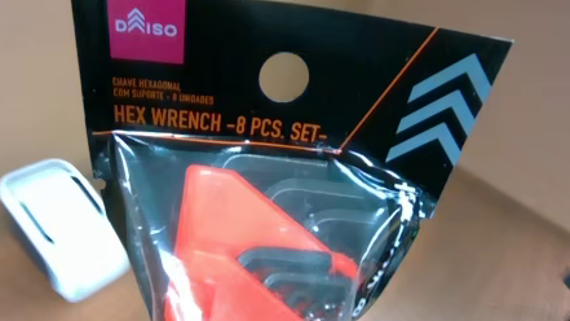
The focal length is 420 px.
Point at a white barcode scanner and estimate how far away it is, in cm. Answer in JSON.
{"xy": [49, 198], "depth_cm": 45.6}
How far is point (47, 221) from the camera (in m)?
0.44
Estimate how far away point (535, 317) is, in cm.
63.3
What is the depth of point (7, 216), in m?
0.51
